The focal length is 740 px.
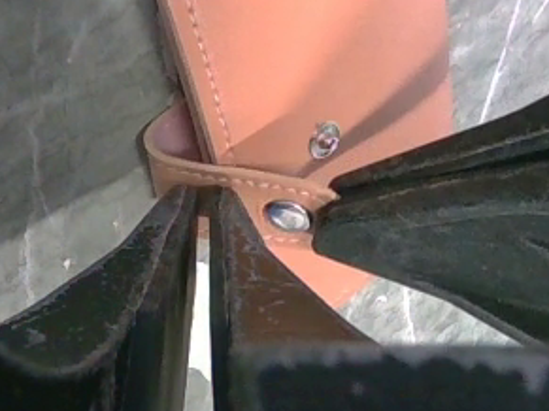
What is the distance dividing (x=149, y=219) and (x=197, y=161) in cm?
3.3

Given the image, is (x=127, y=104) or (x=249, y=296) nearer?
(x=249, y=296)

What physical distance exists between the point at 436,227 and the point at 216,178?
0.143 feet

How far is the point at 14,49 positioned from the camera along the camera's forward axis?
130mm

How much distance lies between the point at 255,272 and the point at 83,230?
0.031 m

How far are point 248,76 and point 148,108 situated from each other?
0.027 metres

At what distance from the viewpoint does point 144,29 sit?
0.146 m

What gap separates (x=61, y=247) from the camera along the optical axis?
10.7 cm

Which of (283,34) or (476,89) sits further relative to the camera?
(476,89)

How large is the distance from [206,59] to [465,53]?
117 millimetres

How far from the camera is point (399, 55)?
0.168 metres

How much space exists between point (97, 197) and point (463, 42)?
0.123 metres

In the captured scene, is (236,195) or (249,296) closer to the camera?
(249,296)

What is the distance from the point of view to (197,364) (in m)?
0.205

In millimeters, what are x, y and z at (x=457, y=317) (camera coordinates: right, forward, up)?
(66, 281, -40)

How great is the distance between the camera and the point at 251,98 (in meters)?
0.143

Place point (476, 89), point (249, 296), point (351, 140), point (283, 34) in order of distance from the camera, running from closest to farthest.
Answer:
point (249, 296)
point (283, 34)
point (351, 140)
point (476, 89)

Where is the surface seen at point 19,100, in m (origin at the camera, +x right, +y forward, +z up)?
(-0.048, 0.136, 0.020)

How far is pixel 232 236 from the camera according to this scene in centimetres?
11.8

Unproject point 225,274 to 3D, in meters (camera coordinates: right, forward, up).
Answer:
(-0.007, 0.103, -0.009)

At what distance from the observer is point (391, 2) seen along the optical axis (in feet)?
0.522

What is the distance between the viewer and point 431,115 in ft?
0.609

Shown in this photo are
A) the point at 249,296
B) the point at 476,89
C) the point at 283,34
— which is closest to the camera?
the point at 249,296
